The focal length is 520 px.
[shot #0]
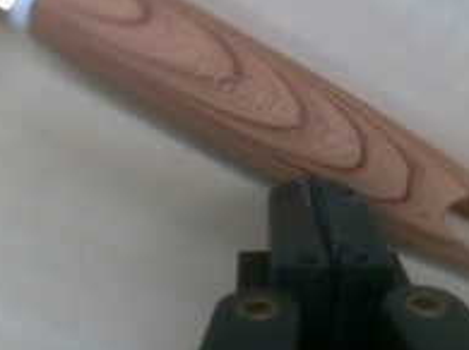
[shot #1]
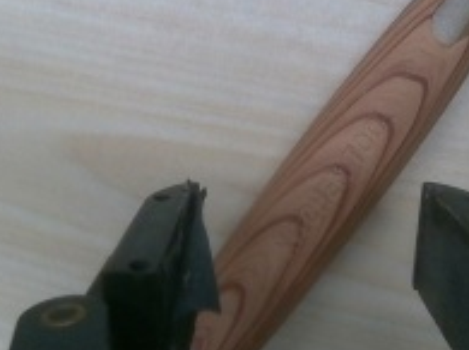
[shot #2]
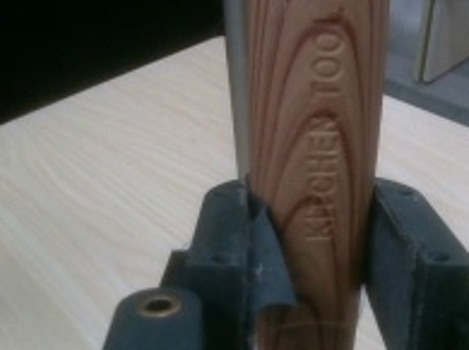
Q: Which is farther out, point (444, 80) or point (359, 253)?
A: point (444, 80)
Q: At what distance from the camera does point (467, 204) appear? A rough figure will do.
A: 43 centimetres
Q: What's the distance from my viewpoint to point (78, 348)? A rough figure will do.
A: 36 centimetres
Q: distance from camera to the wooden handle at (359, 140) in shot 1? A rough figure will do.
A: 13 centimetres
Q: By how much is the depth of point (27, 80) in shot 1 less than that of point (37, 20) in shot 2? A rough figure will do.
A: 107 centimetres
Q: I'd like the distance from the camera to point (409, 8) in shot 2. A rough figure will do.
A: 249 centimetres
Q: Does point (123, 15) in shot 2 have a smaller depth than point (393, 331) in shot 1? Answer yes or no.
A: no
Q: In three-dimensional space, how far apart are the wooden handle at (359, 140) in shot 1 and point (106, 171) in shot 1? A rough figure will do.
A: 7 centimetres
